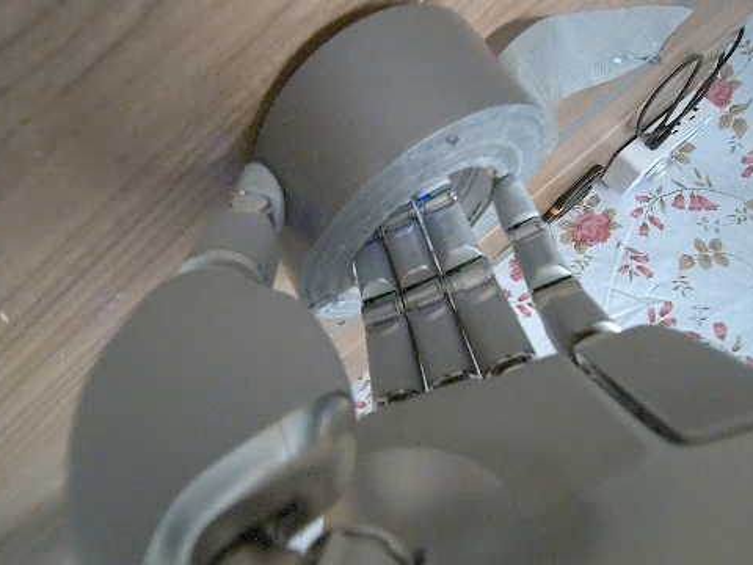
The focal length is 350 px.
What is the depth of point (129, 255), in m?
0.140
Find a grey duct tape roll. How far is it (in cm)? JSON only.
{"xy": [402, 109], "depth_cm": 10.9}
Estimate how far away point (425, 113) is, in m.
0.109
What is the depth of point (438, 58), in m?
0.116
